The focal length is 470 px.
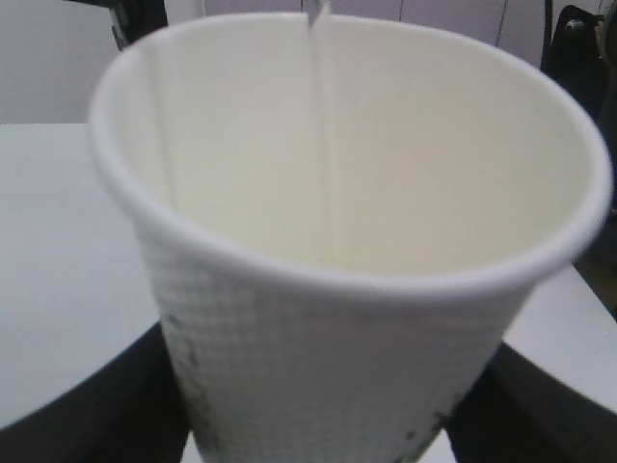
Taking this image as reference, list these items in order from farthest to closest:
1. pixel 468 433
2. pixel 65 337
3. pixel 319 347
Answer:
pixel 65 337 > pixel 468 433 > pixel 319 347

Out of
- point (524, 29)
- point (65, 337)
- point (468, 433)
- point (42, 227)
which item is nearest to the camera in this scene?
point (468, 433)

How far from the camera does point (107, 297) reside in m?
0.348

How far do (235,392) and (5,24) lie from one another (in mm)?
751

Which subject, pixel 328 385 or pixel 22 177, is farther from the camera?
pixel 22 177

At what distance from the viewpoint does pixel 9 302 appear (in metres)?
0.345

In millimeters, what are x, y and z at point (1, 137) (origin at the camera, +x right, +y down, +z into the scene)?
(-363, -93, 566)

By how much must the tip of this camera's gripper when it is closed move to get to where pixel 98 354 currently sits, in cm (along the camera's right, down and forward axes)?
(-13.7, 5.7, 18.6)

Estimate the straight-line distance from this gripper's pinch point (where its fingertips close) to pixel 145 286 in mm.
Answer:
269

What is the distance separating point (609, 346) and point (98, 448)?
1.110ft

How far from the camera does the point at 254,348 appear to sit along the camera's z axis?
0.212ft

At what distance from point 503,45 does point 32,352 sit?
1193 millimetres

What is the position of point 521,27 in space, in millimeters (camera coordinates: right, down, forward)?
(507, -450, 1143)

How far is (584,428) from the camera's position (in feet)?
0.224

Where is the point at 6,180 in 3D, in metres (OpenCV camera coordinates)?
(-0.306, -0.036, 0.484)

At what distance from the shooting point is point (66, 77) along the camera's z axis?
696mm

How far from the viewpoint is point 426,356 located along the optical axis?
0.066 meters

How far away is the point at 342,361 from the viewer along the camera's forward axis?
2.47 inches

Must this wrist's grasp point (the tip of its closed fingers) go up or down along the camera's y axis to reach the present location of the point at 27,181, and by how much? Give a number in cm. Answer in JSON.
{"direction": "up", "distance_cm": 6.6}

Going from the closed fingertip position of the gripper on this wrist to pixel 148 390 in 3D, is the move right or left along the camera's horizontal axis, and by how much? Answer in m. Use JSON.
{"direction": "left", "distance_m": 0.031}

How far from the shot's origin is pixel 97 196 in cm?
46.1

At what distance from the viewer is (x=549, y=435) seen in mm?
67

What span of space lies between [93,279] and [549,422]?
1.169ft

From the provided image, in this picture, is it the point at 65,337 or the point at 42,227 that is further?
the point at 42,227

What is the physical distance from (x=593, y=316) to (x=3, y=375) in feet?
1.275

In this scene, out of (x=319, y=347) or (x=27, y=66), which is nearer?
(x=319, y=347)
